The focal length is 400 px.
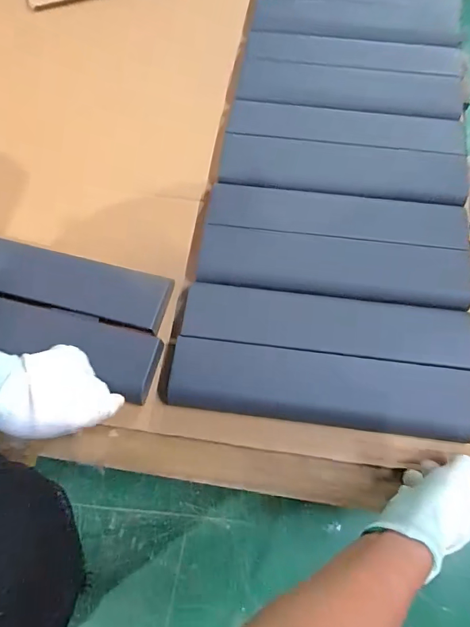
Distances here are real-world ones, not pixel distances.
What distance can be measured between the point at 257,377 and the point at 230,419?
0.184ft

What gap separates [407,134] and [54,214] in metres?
0.497

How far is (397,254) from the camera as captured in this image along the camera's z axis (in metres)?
0.487

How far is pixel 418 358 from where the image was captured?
0.432 m

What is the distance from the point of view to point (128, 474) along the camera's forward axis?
0.540 metres

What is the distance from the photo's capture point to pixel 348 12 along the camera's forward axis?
0.647 metres

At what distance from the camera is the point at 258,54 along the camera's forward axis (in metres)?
0.617

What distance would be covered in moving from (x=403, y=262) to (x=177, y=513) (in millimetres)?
425

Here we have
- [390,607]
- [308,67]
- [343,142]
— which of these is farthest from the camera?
[308,67]

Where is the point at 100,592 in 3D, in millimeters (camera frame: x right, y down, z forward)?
(-163, 339, 486)

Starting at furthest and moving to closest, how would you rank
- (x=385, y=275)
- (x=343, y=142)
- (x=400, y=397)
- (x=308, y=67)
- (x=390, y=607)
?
(x=308, y=67) > (x=343, y=142) > (x=385, y=275) > (x=400, y=397) > (x=390, y=607)

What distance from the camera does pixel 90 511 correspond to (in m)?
0.515

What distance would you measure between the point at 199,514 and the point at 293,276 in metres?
0.327

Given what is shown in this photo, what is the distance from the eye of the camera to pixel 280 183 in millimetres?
532

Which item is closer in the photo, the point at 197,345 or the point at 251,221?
the point at 197,345

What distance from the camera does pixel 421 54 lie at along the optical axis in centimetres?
60.5

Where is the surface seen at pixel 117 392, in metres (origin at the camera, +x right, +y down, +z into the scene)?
(-0.126, 0.084, 0.433)

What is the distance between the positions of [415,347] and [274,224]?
22.1 cm

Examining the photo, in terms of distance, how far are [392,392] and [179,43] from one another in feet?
2.718

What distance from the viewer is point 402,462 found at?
421mm

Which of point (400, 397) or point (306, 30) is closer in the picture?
point (400, 397)

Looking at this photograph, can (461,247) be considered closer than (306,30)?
Yes

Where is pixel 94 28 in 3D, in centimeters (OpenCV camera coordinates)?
(-29.3, -59.6, 85.8)
